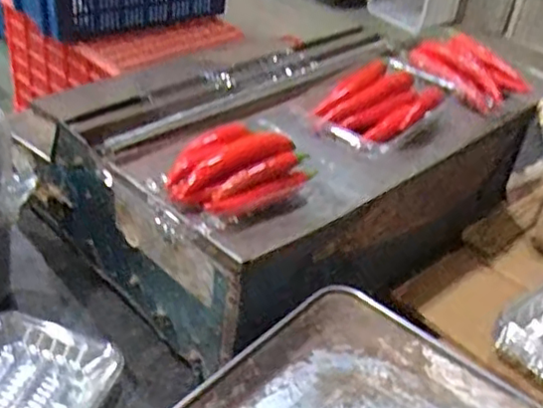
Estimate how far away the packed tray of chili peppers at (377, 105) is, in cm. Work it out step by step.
Edges: (338, 82), (429, 128)
True size: about 10.7 cm
Apparent size = sqrt((429 - 338)^2 + (128 - 82)^2) = 102 px
Focal length: about 640 px
Distance from the camera = focal length * true size / apparent size = 640 * 10.7 / 102 = 67.1 cm
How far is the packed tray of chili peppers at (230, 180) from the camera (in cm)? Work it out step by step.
Edges: (170, 199), (292, 141)
True size: about 11.7 cm
Apparent size = sqrt((292 - 170)^2 + (199 - 141)^2) = 135 px
Distance from the camera = focal length * true size / apparent size = 640 * 11.7 / 135 = 55.5 cm
